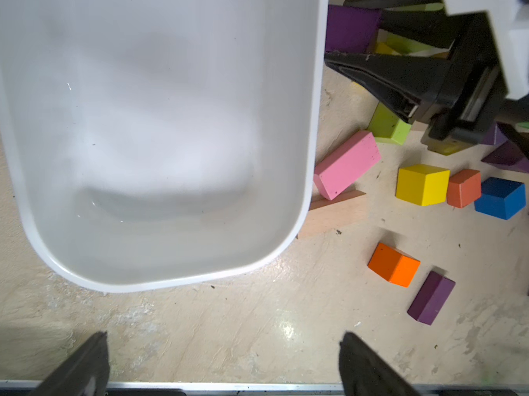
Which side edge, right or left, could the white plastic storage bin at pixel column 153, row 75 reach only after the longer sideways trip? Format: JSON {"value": "right"}
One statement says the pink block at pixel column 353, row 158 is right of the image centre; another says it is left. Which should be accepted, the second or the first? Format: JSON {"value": "the first"}
